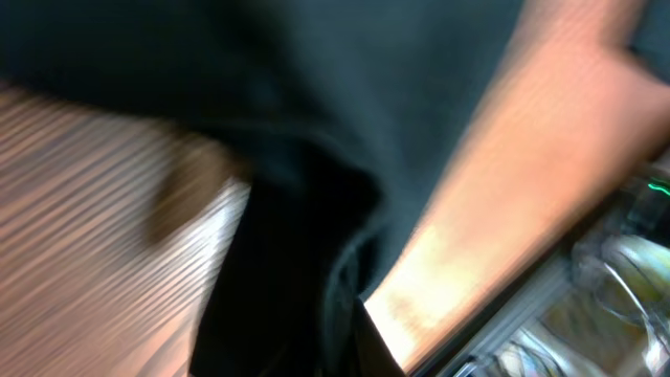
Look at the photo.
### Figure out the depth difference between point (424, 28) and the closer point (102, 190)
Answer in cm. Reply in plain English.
Something like 3.9 cm.

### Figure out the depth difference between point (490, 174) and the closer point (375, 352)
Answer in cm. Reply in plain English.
Something like 17.2 cm.

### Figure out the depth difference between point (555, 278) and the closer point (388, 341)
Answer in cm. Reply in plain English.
Something like 7.1 cm.

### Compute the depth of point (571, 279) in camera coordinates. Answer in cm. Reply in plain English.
About 33.3 cm from the camera.

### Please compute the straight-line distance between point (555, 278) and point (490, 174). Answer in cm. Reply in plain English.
Around 17.2 cm, point to point.

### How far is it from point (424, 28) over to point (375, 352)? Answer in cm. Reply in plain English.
They're about 15.3 cm apart.

